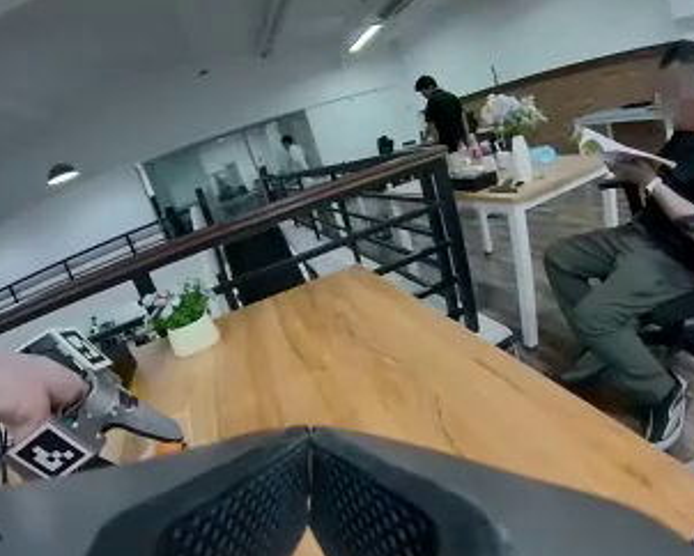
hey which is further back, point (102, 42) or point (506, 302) Point (102, 42)
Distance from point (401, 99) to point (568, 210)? 4.46 m
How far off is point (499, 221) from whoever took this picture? 3.43 m
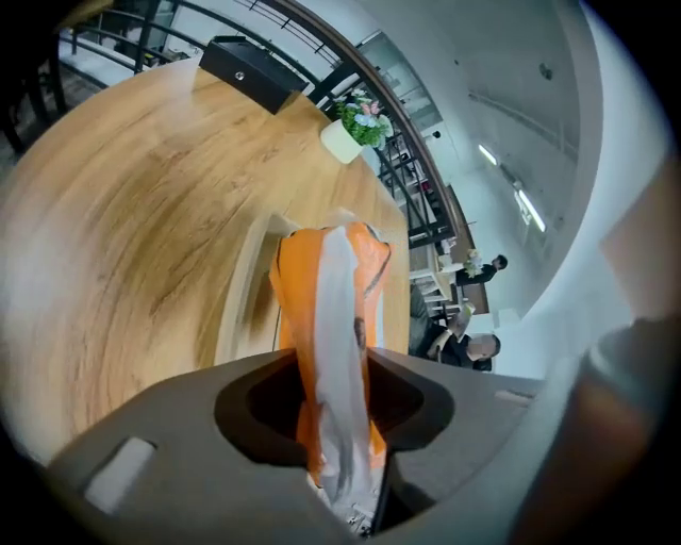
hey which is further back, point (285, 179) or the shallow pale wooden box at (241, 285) Point (285, 179)
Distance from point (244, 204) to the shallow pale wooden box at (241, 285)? 0.12 m
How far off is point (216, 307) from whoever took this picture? 0.16 m
